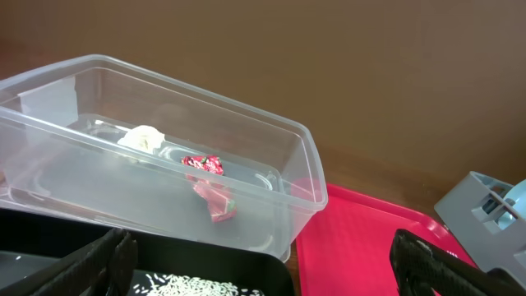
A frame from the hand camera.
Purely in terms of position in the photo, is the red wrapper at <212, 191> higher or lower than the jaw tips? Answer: higher
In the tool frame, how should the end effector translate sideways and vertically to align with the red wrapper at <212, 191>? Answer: left by 45 mm, then down by 67 mm
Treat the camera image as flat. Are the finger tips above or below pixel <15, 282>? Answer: above
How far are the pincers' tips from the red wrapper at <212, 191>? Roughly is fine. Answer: 150 mm
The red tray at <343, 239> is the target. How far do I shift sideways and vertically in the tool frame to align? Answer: right by 113 mm, then down by 206 mm
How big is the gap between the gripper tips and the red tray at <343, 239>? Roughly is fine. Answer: 314 mm
